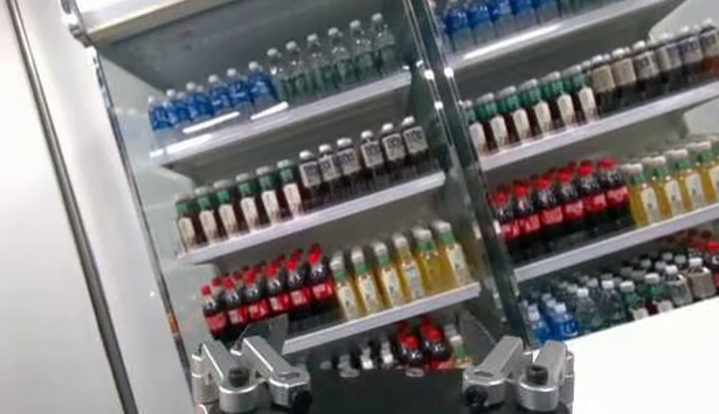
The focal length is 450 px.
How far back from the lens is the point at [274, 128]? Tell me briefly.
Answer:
That's 1.44 m.
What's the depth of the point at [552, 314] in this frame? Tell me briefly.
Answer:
1.42 m.
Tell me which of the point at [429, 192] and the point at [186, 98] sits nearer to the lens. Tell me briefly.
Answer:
The point at [186, 98] is the nearer one.
